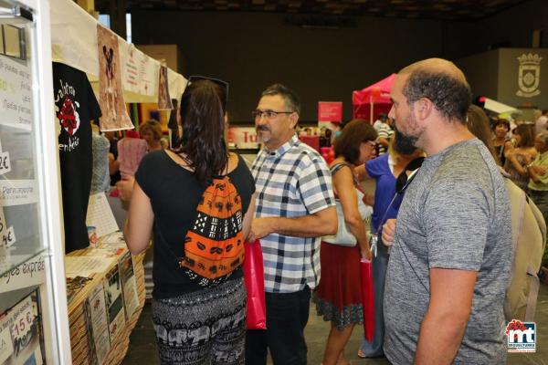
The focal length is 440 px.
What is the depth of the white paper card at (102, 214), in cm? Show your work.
Endpoints: (90, 195), (106, 235)
True size ≈ 23.2 cm
Size in pixels = √((106 − 90)² + (235 − 195)²) = 43 px
Distance = focal length × true size ÷ size in pixels = 440 × 23.2 ÷ 43 = 237.4 cm
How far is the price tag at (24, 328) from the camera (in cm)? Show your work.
Endpoints: (21, 301), (24, 348)
True size ≈ 10.1 cm
Size in pixels = √((24 − 21)² + (348 − 301)²) = 47 px
Distance = focal length × true size ÷ size in pixels = 440 × 10.1 ÷ 47 = 94.6 cm
